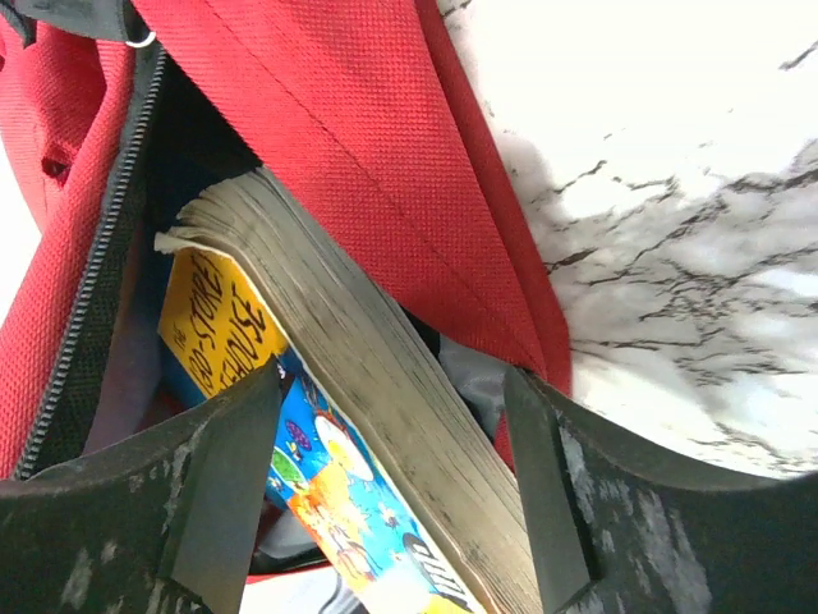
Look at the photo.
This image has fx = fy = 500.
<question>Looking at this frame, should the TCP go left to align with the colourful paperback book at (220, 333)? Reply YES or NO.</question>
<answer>YES</answer>
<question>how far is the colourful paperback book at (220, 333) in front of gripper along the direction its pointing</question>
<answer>2.1 cm</answer>
